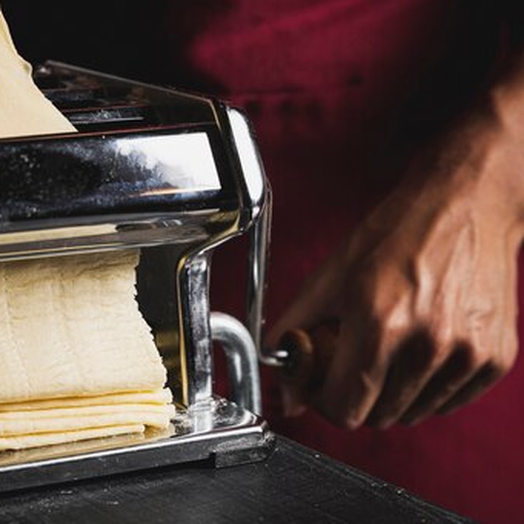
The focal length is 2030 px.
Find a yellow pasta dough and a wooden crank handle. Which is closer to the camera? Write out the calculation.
Yellow pasta dough: at (17, 308), depth ≈ 71.1 cm
Wooden crank handle: at (308, 355), depth ≈ 81.5 cm
Compare the depths: 71.1 < 81.5
Closer: yellow pasta dough
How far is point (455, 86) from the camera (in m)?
1.062
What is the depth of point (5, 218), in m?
0.677
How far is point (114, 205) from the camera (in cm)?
69.2
